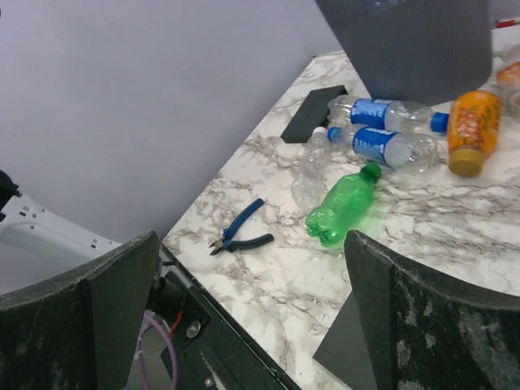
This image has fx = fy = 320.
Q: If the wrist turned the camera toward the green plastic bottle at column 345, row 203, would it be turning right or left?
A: Right.
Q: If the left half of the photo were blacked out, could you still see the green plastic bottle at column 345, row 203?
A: Yes.
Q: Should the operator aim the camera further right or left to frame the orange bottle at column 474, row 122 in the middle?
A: Right.
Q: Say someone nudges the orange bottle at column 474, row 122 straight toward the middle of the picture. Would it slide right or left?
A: Left.
